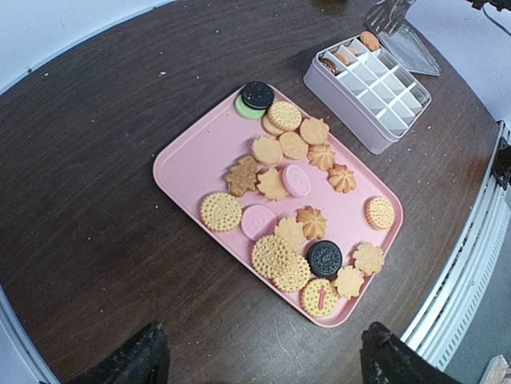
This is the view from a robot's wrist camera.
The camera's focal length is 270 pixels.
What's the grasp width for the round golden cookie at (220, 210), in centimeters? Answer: 4.7
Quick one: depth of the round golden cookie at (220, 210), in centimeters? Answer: 30.5
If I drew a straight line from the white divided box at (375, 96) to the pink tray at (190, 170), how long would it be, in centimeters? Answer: 29.5
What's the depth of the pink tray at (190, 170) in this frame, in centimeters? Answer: 32.3
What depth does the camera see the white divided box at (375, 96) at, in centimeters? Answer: 37.0
